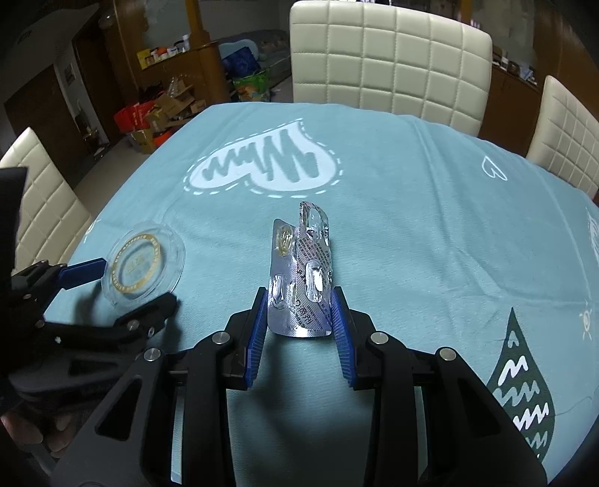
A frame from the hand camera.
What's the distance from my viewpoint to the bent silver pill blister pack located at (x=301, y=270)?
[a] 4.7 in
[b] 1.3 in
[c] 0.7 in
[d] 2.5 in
[a]

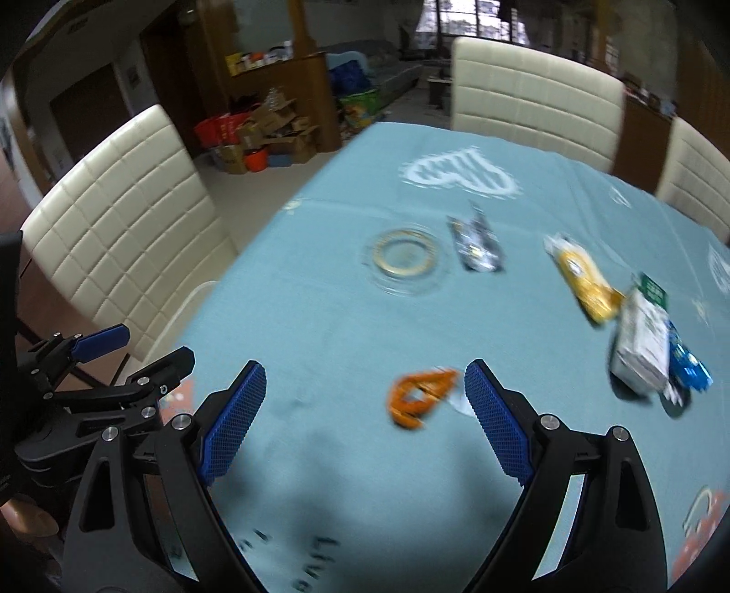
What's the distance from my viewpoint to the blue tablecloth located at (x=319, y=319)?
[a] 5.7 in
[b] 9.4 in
[b]

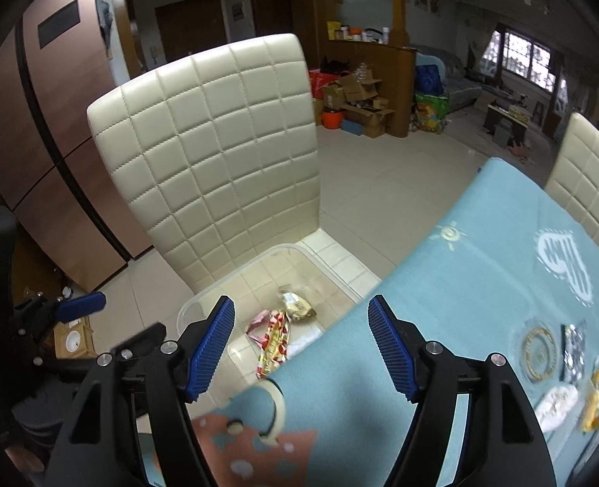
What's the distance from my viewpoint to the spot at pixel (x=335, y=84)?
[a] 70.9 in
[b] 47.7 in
[a]

